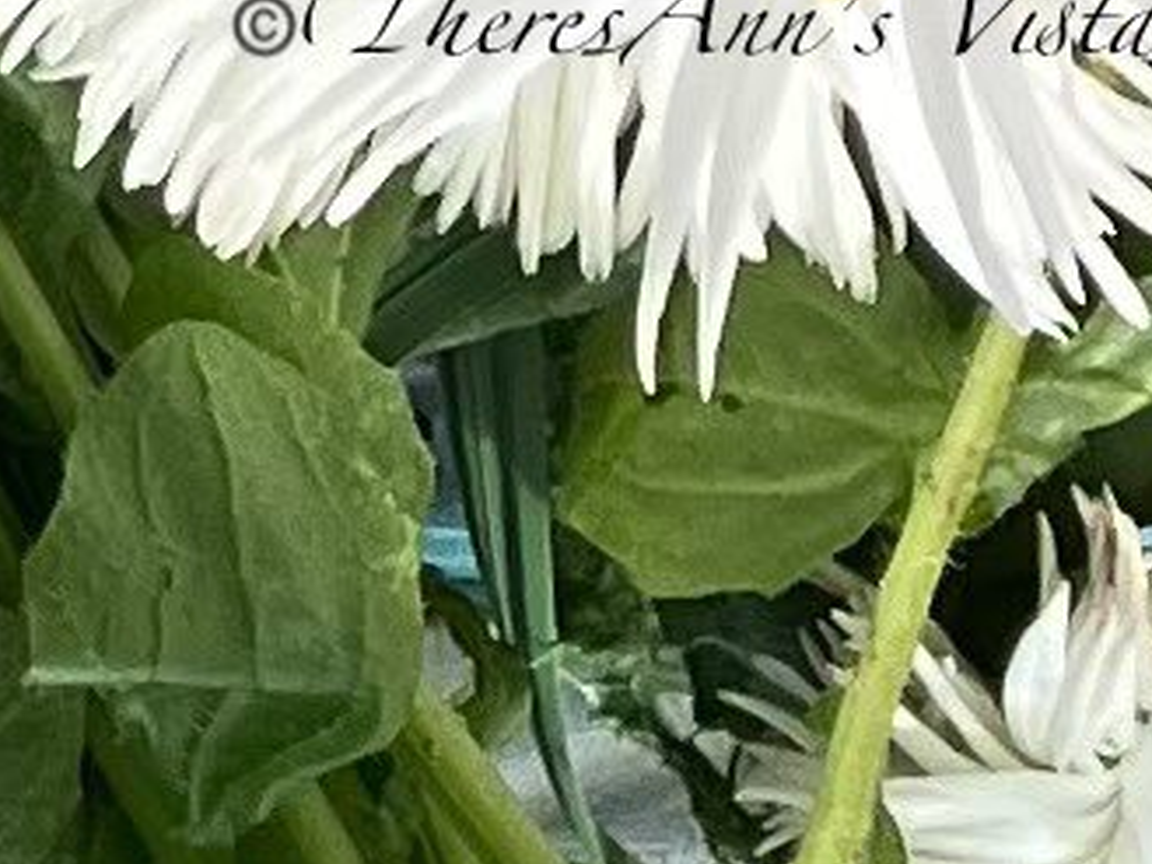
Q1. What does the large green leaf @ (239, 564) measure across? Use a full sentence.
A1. The width across the large green leaf @ (239, 564) works out to 2.2 cm.

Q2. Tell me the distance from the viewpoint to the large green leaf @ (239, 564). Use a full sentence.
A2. Looking through the camera, the large green leaf @ (239, 564) is about 30.8 cm away.

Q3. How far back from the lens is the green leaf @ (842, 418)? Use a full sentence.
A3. The distance from the camera to the green leaf @ (842, 418) is 32.5 cm.

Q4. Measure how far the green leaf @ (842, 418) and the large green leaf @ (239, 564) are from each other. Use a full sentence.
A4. The direct distance between the green leaf @ (842, 418) and the large green leaf @ (239, 564) works out to 3.7 cm.

